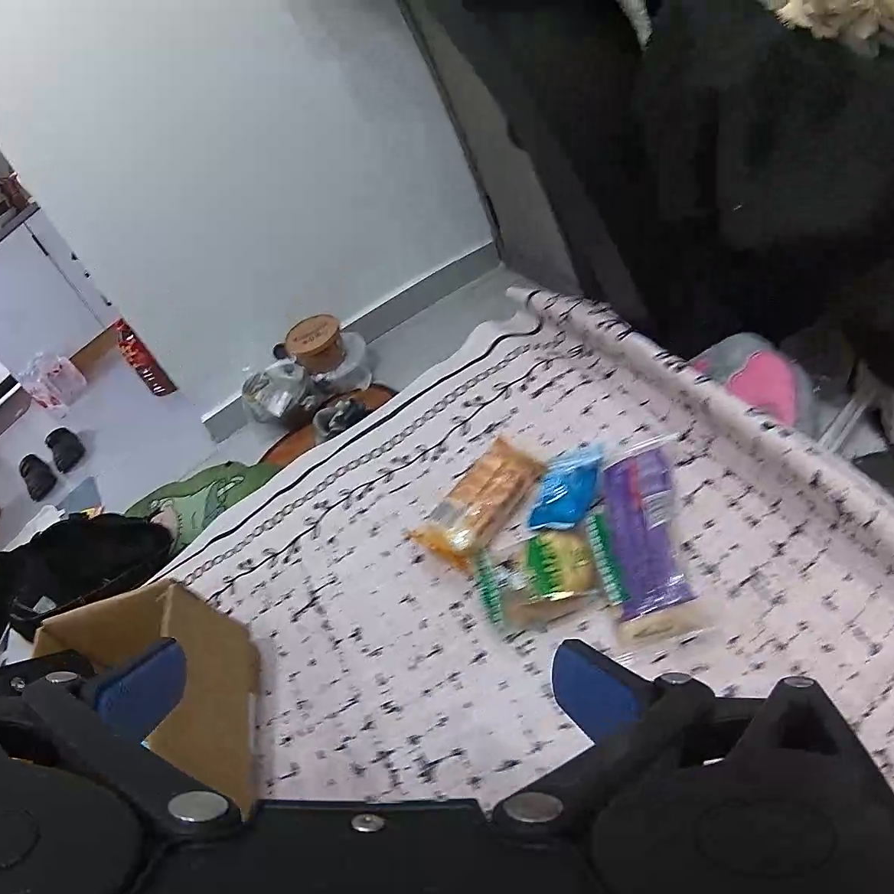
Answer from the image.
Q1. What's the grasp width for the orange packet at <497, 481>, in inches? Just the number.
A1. 1.7

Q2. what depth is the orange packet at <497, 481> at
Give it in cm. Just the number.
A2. 36.5

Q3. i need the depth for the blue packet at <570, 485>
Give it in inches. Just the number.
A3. 13.3

